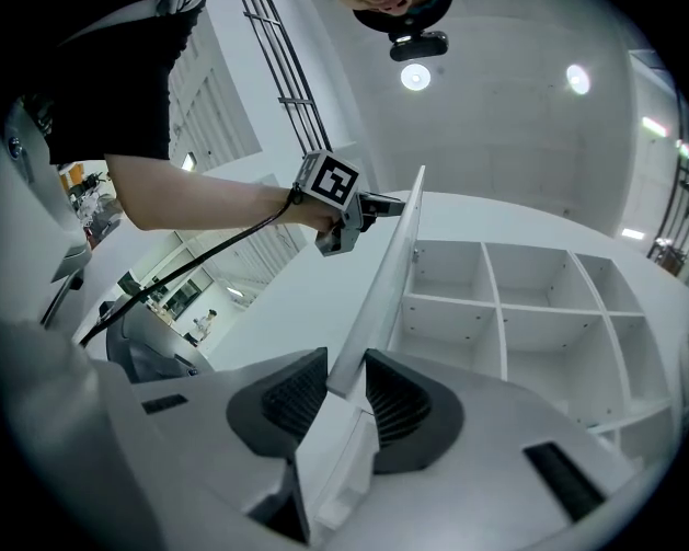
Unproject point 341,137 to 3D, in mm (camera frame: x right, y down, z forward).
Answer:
(-76, -2929, 2888)

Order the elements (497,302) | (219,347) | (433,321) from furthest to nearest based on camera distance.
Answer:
(219,347)
(433,321)
(497,302)

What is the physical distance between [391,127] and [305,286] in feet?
14.641

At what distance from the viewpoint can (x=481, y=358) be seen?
1.261 ft

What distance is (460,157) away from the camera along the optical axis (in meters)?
3.142

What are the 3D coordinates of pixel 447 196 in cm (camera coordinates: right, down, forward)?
(122.1, -92.9, 165.5)

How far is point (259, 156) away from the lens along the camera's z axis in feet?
3.737

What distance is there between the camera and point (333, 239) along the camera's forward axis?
0.925 ft

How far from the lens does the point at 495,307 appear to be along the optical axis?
350 millimetres

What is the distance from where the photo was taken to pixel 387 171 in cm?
390.4

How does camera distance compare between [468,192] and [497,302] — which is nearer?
[497,302]

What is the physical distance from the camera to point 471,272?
644mm

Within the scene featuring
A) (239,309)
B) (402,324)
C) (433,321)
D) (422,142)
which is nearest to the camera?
(433,321)

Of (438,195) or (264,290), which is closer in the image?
(264,290)

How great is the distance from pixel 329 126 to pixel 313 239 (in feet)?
8.430

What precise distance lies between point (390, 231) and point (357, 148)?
3.115m

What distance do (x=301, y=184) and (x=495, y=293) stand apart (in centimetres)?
55.2

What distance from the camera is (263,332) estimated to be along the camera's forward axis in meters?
0.952

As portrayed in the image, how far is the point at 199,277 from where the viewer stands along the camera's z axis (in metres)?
5.237

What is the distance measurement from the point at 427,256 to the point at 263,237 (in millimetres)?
2487

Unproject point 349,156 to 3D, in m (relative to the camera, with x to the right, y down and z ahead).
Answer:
(0.127, -2.867, 3.445)

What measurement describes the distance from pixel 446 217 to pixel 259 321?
173.2cm

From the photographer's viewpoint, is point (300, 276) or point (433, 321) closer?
point (433, 321)
